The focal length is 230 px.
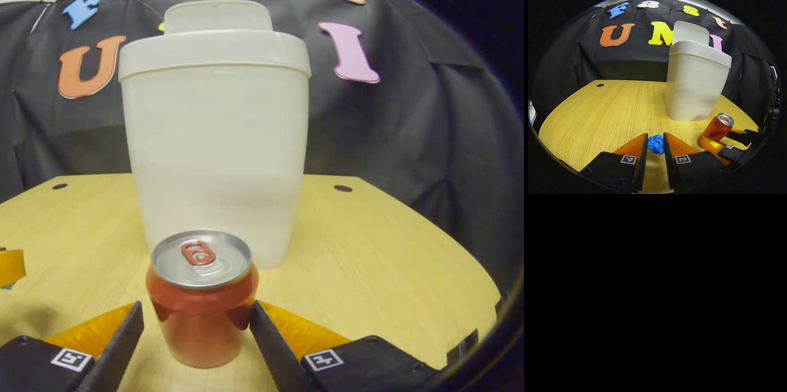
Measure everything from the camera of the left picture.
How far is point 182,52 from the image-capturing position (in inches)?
6.06

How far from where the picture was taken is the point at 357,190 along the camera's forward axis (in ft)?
2.011

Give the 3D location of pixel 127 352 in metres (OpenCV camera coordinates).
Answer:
(-0.066, 0.099, 0.076)

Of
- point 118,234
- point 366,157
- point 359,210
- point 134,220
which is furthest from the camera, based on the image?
point 366,157

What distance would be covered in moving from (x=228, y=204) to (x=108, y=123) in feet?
2.175

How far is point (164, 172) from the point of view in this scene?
8.08 inches

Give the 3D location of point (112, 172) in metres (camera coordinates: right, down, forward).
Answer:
(-0.516, -0.105, 0.656)

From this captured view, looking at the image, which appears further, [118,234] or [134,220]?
[134,220]

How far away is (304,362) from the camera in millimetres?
68

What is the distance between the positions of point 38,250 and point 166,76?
0.350 metres

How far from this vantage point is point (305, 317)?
19.4 centimetres

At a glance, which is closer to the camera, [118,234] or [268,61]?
[268,61]

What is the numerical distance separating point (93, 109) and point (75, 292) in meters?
0.724

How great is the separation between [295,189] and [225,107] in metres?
0.116

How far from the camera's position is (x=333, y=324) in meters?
0.184

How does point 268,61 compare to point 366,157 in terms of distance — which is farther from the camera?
point 366,157

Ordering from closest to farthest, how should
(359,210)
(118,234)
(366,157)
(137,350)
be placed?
(137,350) → (118,234) → (359,210) → (366,157)

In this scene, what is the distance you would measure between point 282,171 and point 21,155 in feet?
3.497

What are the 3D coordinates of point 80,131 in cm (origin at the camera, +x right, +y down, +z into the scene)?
(-62.0, -28.5, 57.4)

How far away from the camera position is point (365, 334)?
0.167m

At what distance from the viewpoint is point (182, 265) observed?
0.103 meters

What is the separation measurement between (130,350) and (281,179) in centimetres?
20.4

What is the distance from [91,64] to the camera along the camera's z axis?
1.650 ft
